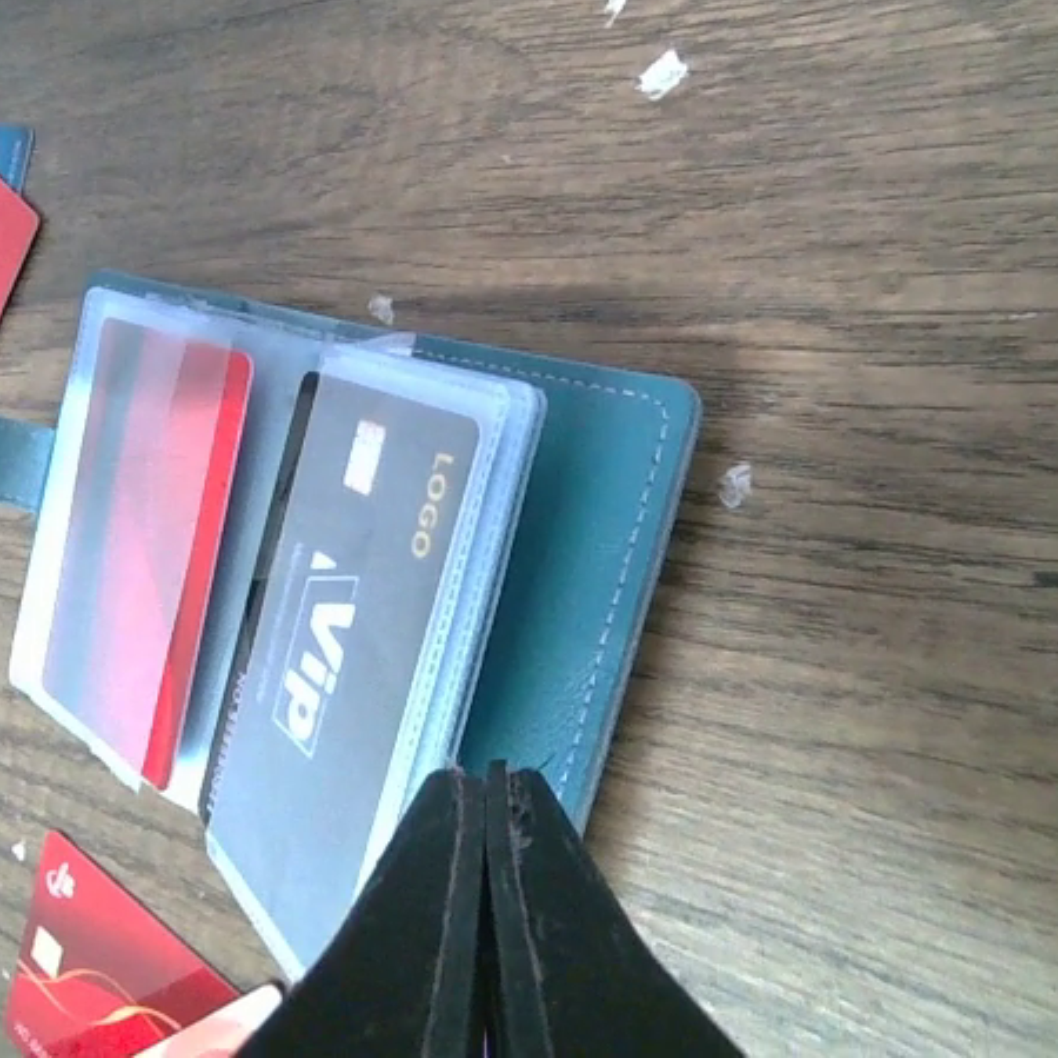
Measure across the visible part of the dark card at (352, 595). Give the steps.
True span ~ 8.9 cm
Endpoints: (270, 940), (400, 396)
Apparent span = sqrt((400 - 270)**2 + (940 - 396)**2) = 559 px
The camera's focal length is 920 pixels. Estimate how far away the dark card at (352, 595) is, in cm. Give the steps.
Distance from the camera = focal length * true span / apparent span = 920 * 8.9 / 559 = 14.6 cm
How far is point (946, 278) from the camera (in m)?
0.12
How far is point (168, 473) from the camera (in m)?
0.18
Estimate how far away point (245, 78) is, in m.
0.20
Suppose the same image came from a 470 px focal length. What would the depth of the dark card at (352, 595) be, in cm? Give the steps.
Distance from the camera = focal length * true span / apparent span = 470 * 8.9 / 559 = 7.5 cm
